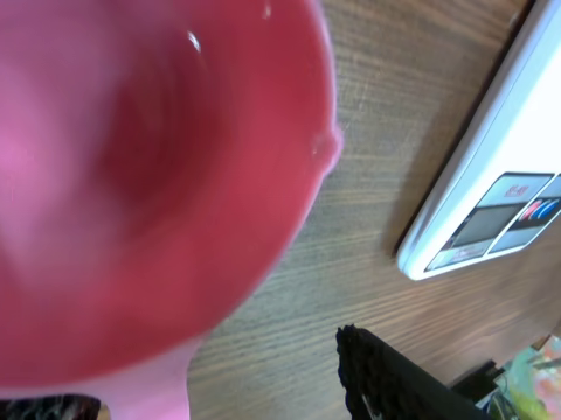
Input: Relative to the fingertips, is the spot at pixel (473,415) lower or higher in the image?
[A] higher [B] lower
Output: [B]
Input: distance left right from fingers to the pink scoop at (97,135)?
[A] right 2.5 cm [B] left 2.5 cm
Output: [B]
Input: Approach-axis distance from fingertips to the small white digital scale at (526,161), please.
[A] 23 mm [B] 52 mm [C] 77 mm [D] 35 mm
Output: [C]
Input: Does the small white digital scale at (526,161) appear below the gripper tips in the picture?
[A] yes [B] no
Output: [B]
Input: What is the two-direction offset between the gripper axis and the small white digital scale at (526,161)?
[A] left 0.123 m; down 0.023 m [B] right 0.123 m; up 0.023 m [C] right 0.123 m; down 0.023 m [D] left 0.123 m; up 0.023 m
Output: [B]
